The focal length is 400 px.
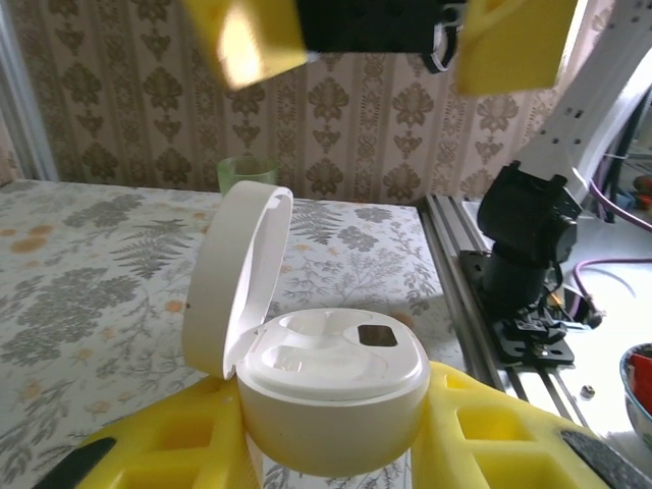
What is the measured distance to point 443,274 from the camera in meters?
0.506

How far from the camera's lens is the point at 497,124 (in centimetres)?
66.1

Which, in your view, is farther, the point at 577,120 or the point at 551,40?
the point at 577,120

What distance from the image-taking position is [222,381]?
0.079 m

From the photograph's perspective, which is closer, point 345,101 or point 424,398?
point 424,398

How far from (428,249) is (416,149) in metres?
0.216

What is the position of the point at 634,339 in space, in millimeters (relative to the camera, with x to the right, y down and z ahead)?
(324, 100, 417)

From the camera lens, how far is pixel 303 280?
477 mm

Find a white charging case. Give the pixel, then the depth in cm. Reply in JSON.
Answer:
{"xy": [331, 391], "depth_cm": 6.5}

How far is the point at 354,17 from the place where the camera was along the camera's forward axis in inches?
6.51

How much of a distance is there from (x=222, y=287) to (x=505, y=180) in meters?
0.382

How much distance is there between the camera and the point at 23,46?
0.649 m

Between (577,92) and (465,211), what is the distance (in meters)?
0.318

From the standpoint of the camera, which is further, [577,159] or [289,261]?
[289,261]

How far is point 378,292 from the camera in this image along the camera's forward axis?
18.19 inches

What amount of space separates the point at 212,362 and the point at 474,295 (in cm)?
43.8

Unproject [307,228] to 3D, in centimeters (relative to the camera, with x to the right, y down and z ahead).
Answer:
(-3.3, -2.4, 59.1)

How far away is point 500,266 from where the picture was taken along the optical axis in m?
0.423
